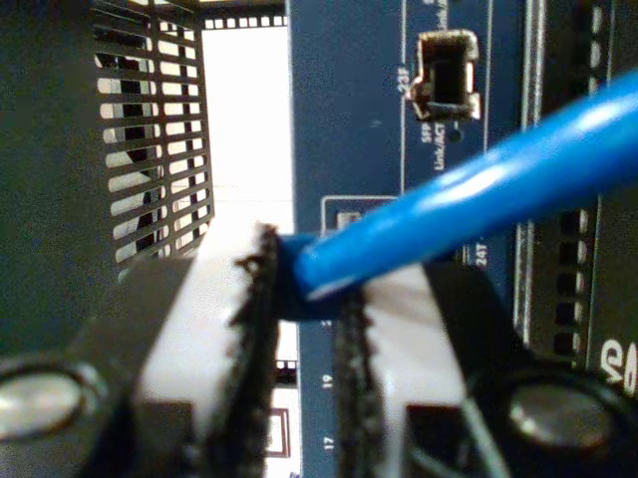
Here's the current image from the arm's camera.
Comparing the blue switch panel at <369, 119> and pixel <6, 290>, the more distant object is pixel <6, 290>.
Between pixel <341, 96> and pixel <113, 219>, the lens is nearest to pixel <341, 96>.
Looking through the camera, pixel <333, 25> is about 113 mm away.
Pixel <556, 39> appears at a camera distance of 100 mm.
